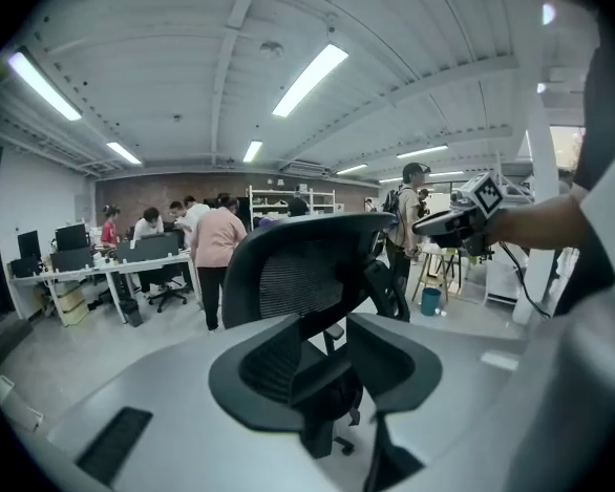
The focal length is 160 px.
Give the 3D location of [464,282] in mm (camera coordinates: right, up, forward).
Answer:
(2657, -682, 1961)

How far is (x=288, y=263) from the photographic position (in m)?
0.187

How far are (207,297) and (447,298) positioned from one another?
2894 millimetres

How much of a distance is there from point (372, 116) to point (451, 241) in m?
3.065

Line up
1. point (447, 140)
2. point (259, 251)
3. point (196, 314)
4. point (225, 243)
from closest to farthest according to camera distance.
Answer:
point (259, 251), point (225, 243), point (196, 314), point (447, 140)

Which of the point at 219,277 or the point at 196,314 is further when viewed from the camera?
the point at 196,314

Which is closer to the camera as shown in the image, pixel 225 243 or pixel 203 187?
pixel 225 243

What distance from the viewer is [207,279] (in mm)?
1349

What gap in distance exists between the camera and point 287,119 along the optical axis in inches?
94.12

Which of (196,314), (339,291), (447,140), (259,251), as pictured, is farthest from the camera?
(447,140)

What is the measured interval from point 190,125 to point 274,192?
280.7 centimetres

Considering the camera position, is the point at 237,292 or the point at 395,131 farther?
the point at 395,131

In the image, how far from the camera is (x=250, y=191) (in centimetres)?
431.0

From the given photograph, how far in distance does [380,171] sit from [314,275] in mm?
5728

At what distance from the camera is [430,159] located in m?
3.546

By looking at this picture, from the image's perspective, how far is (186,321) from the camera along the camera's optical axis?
161.4 centimetres

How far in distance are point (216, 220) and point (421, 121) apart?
3.676 meters

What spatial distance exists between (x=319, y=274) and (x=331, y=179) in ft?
17.037

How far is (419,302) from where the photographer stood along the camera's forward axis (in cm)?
179.0

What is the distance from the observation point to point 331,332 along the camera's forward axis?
73.6 cm

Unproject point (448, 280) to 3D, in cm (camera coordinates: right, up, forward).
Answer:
(241.7, -64.2, 212.6)

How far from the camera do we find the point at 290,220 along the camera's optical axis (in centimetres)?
15.2

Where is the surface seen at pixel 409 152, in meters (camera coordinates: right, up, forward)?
(2.283, 2.093, 2.788)
